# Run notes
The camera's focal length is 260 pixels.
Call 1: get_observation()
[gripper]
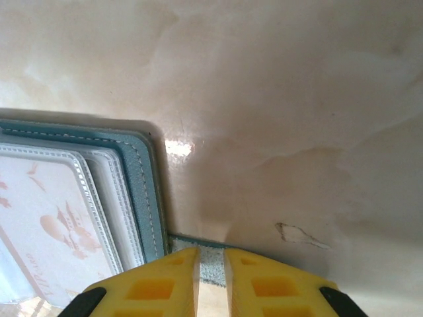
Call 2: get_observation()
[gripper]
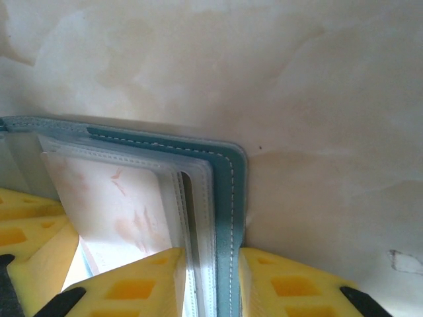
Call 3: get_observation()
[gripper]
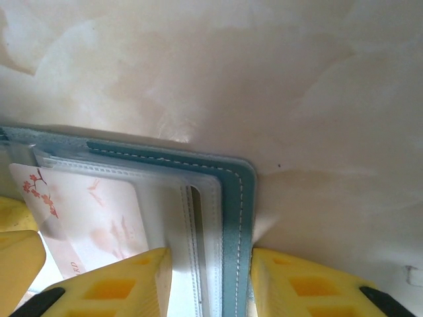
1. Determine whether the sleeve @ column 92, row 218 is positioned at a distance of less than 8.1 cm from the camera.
no
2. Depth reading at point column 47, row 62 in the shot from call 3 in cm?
8.2 cm
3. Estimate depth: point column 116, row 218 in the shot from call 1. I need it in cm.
8.5 cm
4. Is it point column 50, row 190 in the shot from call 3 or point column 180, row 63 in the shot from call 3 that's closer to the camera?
point column 180, row 63 in the shot from call 3
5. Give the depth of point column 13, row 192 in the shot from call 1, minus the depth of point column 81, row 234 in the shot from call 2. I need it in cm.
-2.2 cm
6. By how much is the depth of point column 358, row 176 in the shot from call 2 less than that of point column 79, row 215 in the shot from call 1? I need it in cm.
2.0 cm
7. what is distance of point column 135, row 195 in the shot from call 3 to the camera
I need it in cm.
8.9 cm
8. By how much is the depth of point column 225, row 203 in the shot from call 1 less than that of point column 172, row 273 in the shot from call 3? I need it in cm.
2.1 cm
